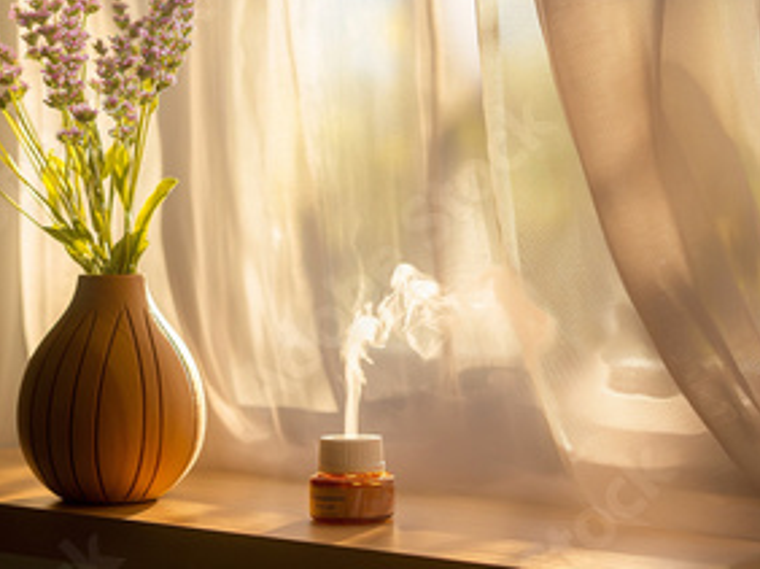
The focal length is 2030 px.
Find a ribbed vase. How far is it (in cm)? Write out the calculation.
Location: (111, 397)
Opposite edges: (109, 502), (114, 276)
Span in pixels = √((114 - 109)² + (502 - 276)²) = 226 px
Actual span ≈ 14.8 cm
Distance = focal length × actual span / span in pixels = 2030 × 14.8 / 226 = 132.9 cm
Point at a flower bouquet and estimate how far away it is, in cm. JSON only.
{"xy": [92, 208], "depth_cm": 138.1}
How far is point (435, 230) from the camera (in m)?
1.389
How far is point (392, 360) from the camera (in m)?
1.418
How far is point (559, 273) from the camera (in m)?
1.305
